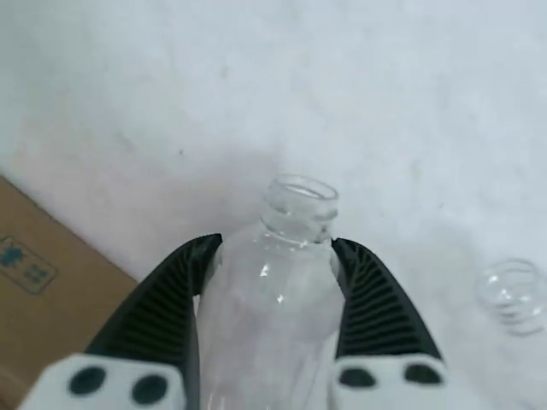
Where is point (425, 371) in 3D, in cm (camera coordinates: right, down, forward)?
(2.9, 3.4, 7.9)

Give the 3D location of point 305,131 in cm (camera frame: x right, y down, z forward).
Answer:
(0.9, -2.7, 14.1)

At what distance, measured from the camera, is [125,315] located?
0.091 m

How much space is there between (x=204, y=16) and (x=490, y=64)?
96 mm

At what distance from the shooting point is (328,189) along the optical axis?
0.147m

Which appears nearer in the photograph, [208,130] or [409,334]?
[409,334]

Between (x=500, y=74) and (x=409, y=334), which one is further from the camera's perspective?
(x=500, y=74)

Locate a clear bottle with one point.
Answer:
[273,299]

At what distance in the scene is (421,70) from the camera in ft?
0.429

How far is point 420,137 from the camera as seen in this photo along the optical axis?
5.46 inches

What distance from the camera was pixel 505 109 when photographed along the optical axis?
0.133 meters

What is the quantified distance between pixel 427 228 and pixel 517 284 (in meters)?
0.046

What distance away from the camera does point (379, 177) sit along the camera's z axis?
5.70 inches

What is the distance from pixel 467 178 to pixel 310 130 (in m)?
0.061

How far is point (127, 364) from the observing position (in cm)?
7.6

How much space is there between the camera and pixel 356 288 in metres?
0.108

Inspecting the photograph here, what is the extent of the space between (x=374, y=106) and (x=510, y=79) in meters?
0.045
